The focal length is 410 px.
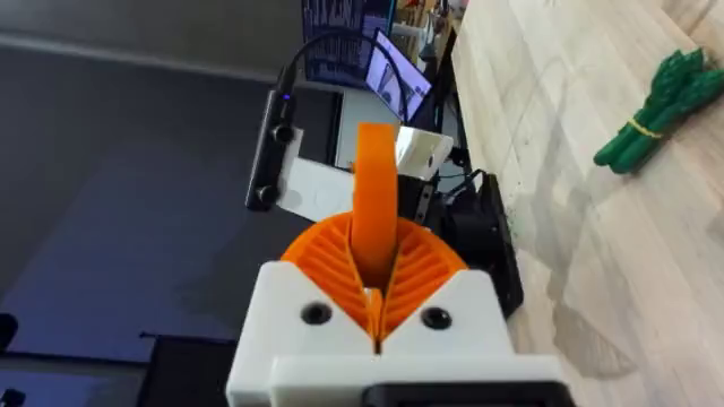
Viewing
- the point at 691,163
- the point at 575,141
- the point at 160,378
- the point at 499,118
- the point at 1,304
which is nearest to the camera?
the point at 691,163

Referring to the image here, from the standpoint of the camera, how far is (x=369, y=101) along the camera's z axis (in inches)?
123.36

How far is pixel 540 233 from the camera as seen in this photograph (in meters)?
0.443

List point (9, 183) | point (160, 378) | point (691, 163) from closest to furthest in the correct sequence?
point (691, 163) < point (160, 378) < point (9, 183)

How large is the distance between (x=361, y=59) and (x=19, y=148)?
2289mm

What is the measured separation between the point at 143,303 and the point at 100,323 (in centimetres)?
21.3

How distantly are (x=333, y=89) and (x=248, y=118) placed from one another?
679 mm

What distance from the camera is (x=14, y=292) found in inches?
84.15

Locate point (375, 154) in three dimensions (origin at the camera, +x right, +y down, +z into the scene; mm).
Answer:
(3, -16, 151)

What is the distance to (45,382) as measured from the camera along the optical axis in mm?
1952

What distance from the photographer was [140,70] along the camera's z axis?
3005mm

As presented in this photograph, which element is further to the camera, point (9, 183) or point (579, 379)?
point (9, 183)

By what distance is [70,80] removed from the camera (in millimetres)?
2861

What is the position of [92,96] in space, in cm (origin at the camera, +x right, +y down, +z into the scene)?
(-187.6, -69.1, 282.1)

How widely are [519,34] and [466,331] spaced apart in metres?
0.545

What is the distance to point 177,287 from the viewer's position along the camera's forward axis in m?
2.255

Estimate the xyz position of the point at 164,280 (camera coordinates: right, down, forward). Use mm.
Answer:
(-1107, 457, 2264)

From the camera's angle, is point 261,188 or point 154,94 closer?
point 261,188

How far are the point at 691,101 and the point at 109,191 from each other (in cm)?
283.4

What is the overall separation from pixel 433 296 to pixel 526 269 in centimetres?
38.5

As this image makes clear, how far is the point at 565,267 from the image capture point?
15.38 inches

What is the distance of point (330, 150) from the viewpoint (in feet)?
9.369

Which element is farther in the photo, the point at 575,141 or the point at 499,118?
the point at 499,118
